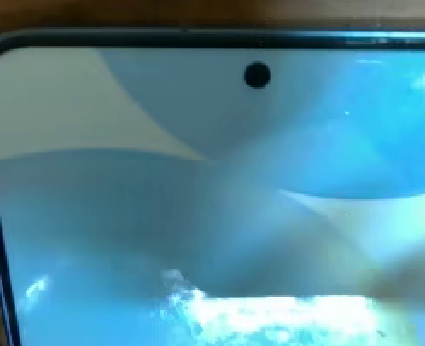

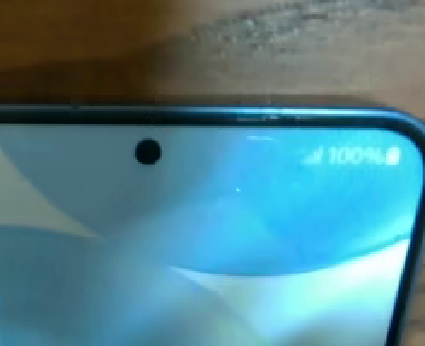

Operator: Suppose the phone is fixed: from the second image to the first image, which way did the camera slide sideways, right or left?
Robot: left
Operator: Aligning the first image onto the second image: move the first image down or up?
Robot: down
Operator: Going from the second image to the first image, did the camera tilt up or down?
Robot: down
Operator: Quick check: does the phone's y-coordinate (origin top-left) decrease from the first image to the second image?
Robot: no
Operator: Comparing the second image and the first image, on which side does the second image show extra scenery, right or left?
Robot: right
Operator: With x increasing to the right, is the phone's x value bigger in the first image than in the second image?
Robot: yes
